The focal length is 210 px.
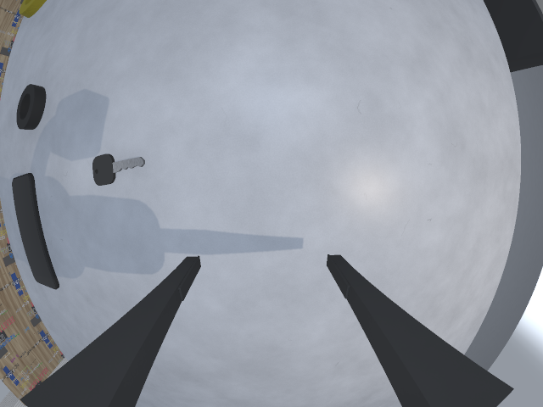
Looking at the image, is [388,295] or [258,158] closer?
[258,158]

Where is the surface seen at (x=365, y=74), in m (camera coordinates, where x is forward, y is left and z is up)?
(0.134, -0.073, 0.100)

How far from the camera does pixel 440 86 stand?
0.13 meters

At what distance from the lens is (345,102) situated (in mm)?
139

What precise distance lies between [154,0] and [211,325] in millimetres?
315

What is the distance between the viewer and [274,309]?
0.559 feet

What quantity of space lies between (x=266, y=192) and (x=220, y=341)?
0.509ft

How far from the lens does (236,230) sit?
0.16 m

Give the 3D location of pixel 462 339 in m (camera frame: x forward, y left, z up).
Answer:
(0.204, -0.325, -0.231)

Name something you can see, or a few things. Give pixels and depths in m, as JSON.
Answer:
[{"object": "key", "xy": [111, 168], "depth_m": 0.140}, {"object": "phone", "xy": [35, 231], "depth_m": 0.145}]

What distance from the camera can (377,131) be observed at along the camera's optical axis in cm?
14.3

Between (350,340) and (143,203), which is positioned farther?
(350,340)

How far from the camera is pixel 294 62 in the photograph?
13.2 centimetres

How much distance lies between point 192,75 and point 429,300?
0.32 metres

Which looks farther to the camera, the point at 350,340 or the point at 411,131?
the point at 350,340

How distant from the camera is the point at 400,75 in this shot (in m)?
0.13

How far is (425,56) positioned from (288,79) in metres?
0.14

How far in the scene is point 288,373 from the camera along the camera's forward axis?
0.19 m
